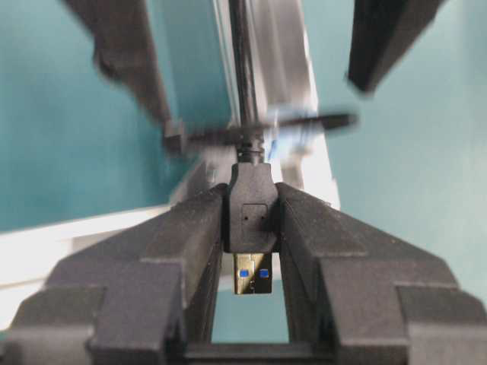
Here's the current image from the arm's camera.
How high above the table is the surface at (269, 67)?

31 millimetres

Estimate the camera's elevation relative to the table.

201 millimetres

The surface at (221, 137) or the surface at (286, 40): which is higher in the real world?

The surface at (221, 137)

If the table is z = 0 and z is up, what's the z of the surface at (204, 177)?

23 millimetres

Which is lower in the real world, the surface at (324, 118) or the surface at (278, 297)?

The surface at (278, 297)

